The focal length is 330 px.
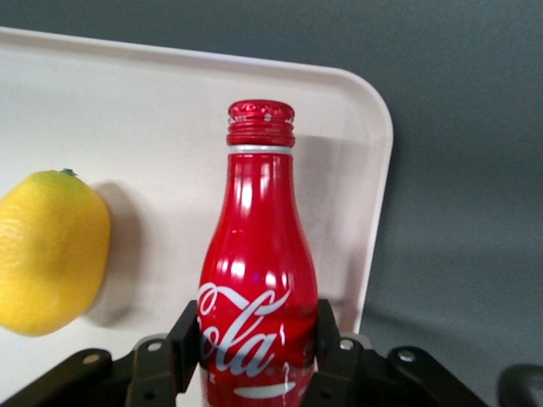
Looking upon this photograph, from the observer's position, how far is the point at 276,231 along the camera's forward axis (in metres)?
0.124

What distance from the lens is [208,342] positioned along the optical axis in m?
0.125

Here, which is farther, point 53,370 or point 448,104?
point 448,104

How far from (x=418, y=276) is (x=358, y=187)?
0.194 feet

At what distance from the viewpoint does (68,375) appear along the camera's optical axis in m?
0.092

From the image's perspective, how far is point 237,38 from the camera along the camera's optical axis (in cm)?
19.3

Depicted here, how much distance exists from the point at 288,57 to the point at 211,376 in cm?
16.8

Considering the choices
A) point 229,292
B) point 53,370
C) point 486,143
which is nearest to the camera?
point 53,370

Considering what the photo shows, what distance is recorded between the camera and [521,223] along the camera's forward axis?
17.5 centimetres

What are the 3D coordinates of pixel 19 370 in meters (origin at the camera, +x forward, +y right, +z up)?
(0.199, -0.157, -0.102)

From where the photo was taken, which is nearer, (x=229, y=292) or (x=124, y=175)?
(x=229, y=292)

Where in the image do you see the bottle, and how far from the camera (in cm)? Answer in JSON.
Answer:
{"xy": [257, 280], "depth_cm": 11.8}

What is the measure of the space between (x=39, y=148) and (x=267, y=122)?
0.530ft

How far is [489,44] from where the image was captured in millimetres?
179

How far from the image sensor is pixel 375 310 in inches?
7.11

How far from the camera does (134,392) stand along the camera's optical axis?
7.8 cm

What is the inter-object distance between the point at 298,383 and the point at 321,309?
3.0 centimetres

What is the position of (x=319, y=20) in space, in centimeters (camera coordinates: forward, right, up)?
(18.8, 2.6, 10.7)
